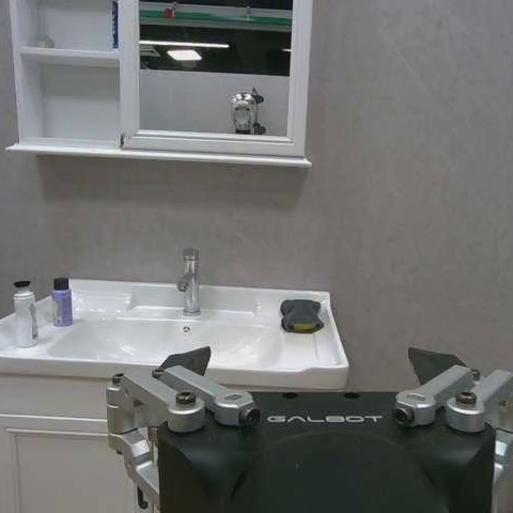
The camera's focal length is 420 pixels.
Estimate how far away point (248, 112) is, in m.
1.07
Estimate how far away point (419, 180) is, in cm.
114.7
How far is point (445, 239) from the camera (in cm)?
118.0
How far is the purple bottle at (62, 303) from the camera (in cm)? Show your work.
Real span ≈ 12.3 cm
Edge pixels: (62, 277), (62, 326)
Span in the image = 326 - 277 = 49 px
Depth = focal length * real span / span in the image = 420 * 12.3 / 49 = 105.4 cm
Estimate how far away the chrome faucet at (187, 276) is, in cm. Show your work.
Real span ≈ 19.1 cm
Edge pixels: (187, 248), (189, 314)
Span in the image = sqrt((189 - 187)^2 + (314 - 248)^2) = 66 px
Depth = focal length * real span / span in the image = 420 * 19.1 / 66 = 121.5 cm
